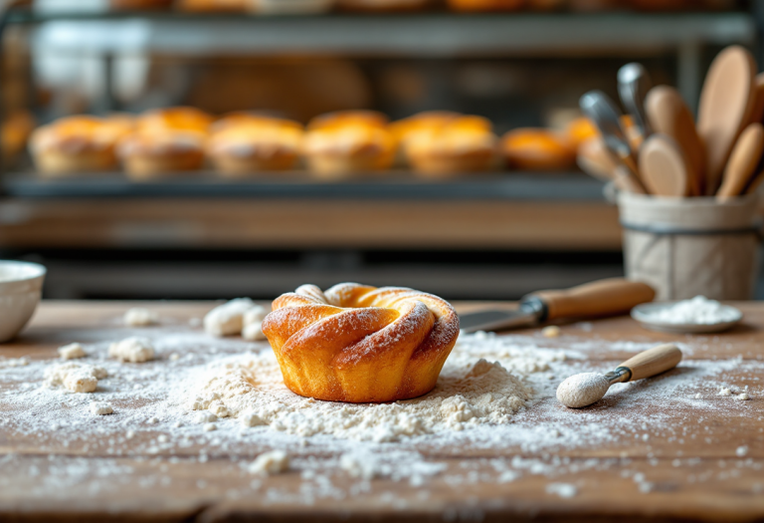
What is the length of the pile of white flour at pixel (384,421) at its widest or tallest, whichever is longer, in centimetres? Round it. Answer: 18
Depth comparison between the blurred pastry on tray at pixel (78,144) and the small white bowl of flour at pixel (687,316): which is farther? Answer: blurred pastry on tray
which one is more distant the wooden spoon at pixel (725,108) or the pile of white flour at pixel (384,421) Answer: wooden spoon
